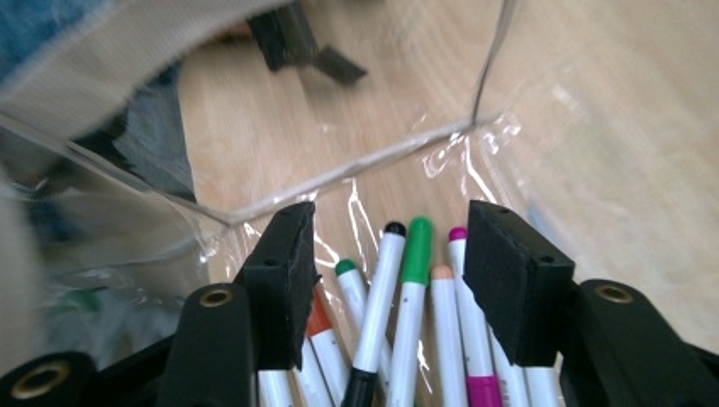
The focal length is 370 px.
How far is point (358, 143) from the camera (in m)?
0.281
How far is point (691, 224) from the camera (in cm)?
23.0
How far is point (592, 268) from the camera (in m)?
0.230
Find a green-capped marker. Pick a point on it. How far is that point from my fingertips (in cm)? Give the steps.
Where the fingertips would meet: pixel (387, 225), depth ≈ 11.2 cm
Green-capped marker: pixel (418, 251), depth ≈ 23.3 cm
Forward = object depth - fingertip depth = 23.3 - 11.2 = 12.1 cm
Right of the fingertips ≈ 2.9 cm
Down from the fingertips ≈ 2.4 cm
Distance = sqrt(forward^2 + right^2 + down^2) = sqrt(12.1^2 + 2.9^2 + 2.4^2) = 12.7 cm
